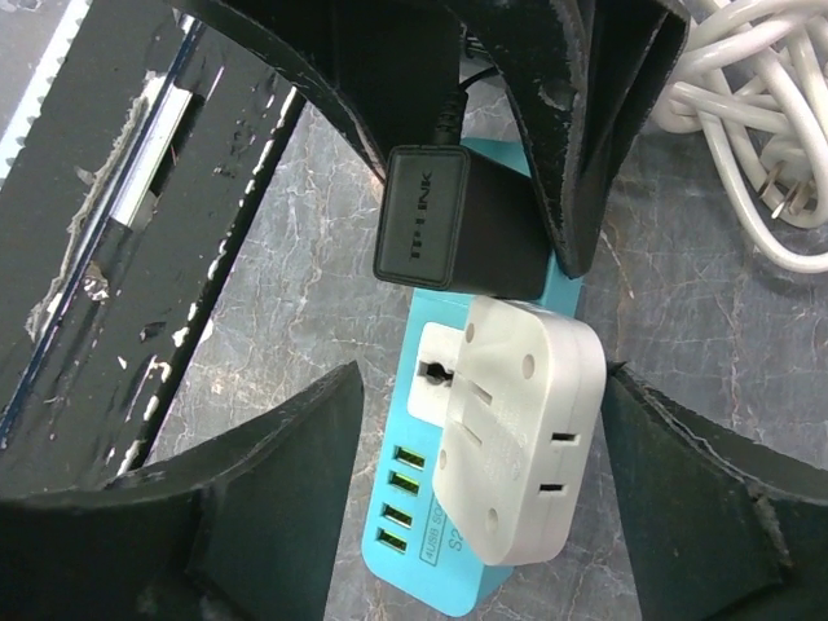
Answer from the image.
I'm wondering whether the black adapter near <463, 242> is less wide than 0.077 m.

Yep

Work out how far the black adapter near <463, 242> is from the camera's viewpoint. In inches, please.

5 in.

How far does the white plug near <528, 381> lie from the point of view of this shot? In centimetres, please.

I'd estimate 14 cm.

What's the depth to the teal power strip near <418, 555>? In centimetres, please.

The teal power strip near <418, 555> sits about 19 cm away.

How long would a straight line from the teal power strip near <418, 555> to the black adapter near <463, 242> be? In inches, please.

That's roughly 4 in.

